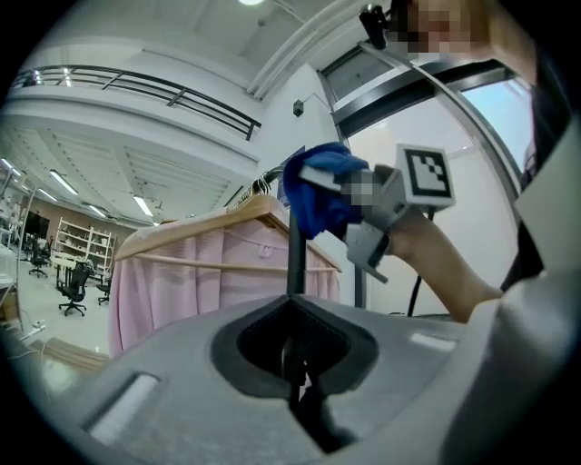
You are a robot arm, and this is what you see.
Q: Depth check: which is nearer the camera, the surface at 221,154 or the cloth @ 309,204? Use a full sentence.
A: Of the cloth @ 309,204 and the surface at 221,154, the one nearer the lens is the cloth @ 309,204.
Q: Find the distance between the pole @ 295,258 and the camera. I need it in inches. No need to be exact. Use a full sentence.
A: The pole @ 295,258 is at a depth of 6 inches.
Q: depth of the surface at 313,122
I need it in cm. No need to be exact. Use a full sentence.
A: The depth of the surface at 313,122 is 90 centimeters.
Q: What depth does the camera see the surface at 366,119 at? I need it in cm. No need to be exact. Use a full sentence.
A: Along the camera's viewing axis, the surface at 366,119 is 93 centimeters out.
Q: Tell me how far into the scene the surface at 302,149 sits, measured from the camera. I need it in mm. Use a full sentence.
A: The surface at 302,149 is at a depth of 923 millimeters.
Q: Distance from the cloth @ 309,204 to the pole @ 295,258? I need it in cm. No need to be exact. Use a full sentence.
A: A string stretched from the pole @ 295,258 to the cloth @ 309,204 would measure 7 centimeters.
